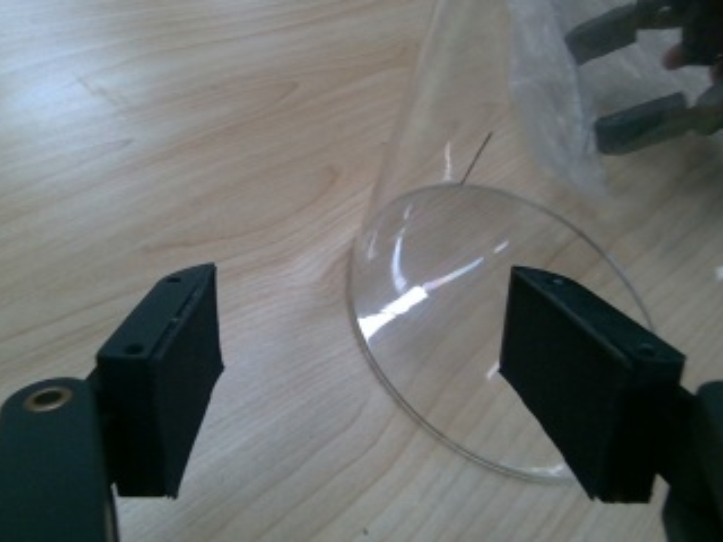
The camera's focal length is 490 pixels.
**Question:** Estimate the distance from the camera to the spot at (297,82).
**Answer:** about 270 mm

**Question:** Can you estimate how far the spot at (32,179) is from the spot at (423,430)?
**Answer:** about 180 mm

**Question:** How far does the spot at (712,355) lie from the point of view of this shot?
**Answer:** about 236 mm

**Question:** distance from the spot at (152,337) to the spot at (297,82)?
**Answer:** about 230 mm

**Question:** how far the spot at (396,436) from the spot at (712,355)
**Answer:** about 162 mm

